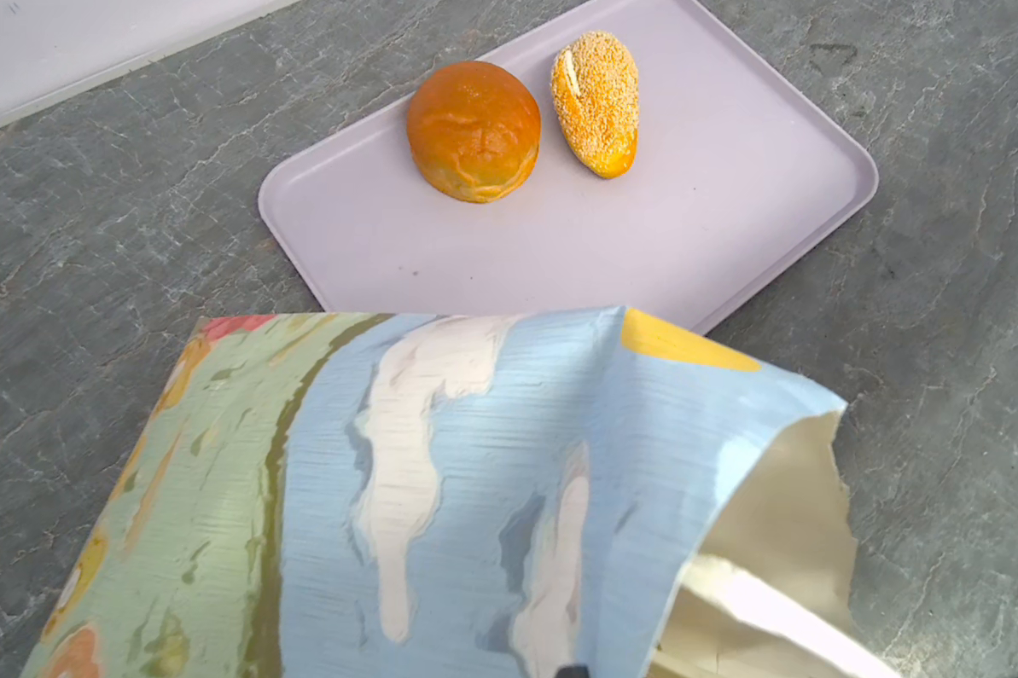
Benchmarked against the tray at pixel 729,240, is the bag at pixel 375,577 farther or closer from the viewer's standpoint? Closer.
From the camera's view, compared with the bag at pixel 375,577, is the tray at pixel 729,240 right or left? Right.
Would a robot that picked up the bag at pixel 375,577 and carried it to the bun at pixel 473,130 need to move it farther from the camera or closer to the camera? Farther.
Tell me the move, in the camera's own directions (left/right, up/down, forward/back), that brings the bun at pixel 473,130 to where the roll at pixel 596,101 is. [millimeters] Roughly is fine. 81 mm to the right, 23 mm up and 14 mm forward.
